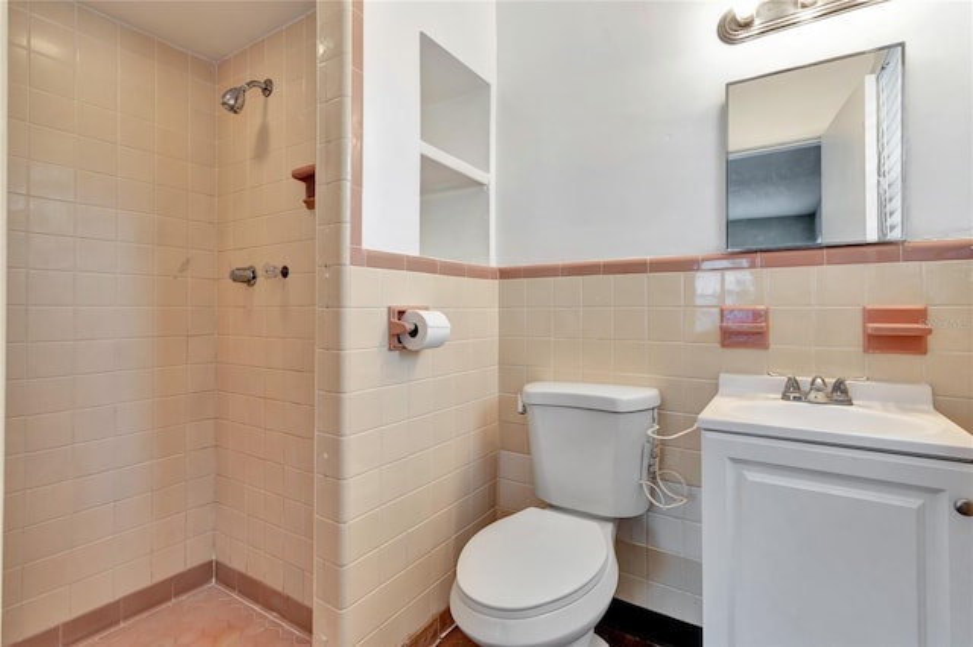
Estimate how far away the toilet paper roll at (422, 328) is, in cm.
136.4
